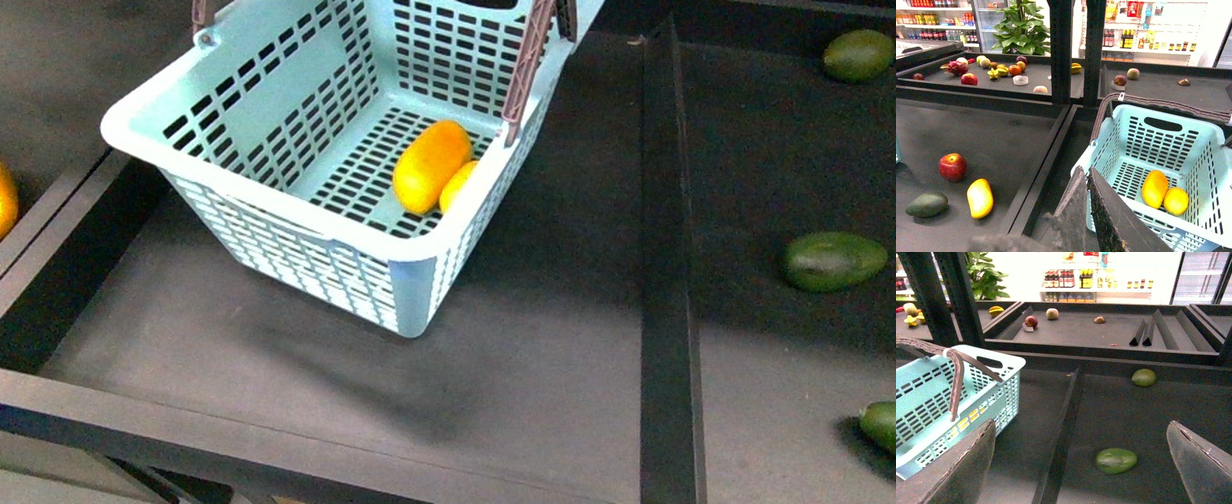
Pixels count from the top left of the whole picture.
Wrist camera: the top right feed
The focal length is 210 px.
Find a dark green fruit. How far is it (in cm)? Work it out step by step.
Pixel: (927, 204)
Opposite edges: (923, 194), (930, 217)
Size in pixels = √((930 − 923)² + (217 − 194)²) = 24 px
Real size ≈ 6.2 cm
Distance from the camera = focal length × real size / size in pixels = 210 × 6.2 / 24 = 54.2 cm
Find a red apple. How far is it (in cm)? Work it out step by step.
Pixel: (952, 167)
Opposite edges: (947, 180), (956, 153)
Size in pixels = √((956 − 947)² + (180 − 153)²) = 28 px
Real size ≈ 8.2 cm
Distance from the camera = focal length × real size / size in pixels = 210 × 8.2 / 28 = 61.5 cm
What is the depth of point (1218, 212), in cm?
38.5
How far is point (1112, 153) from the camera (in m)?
0.634
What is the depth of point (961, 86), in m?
1.107
